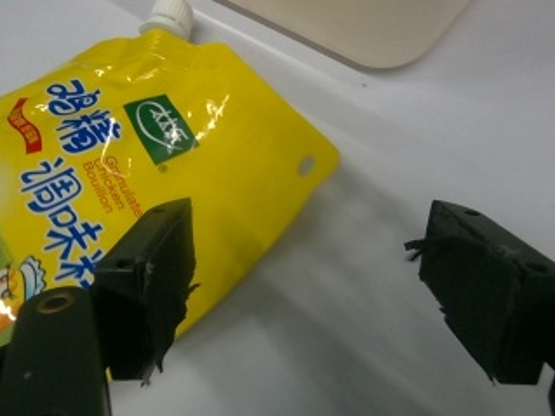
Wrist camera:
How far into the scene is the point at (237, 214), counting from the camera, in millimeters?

About 143 millimeters.

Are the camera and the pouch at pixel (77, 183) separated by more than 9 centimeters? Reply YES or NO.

YES

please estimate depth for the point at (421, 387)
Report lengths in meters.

Close to 0.118 meters.

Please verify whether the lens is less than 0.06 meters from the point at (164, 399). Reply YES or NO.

NO

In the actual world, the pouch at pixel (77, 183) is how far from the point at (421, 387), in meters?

About 0.141 meters apart.

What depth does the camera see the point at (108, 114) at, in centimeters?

That's 15.9 centimeters.

